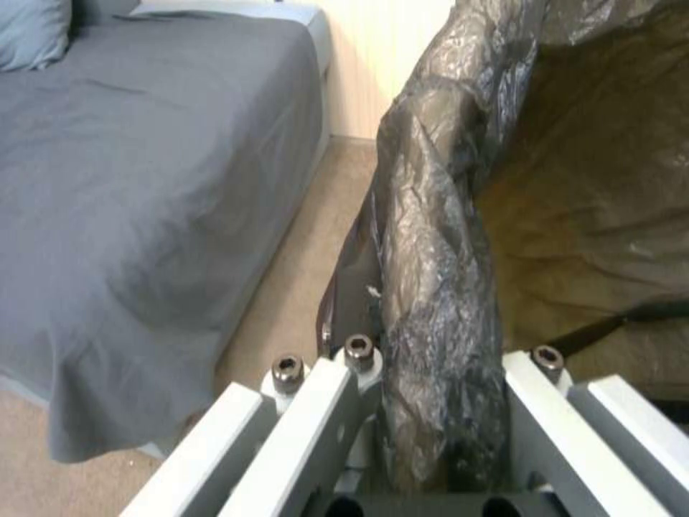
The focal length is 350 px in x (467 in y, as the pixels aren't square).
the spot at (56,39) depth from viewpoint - 78 centimeters
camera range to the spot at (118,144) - 53 centimeters
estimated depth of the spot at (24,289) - 36 centimeters
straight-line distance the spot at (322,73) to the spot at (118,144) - 49 centimeters
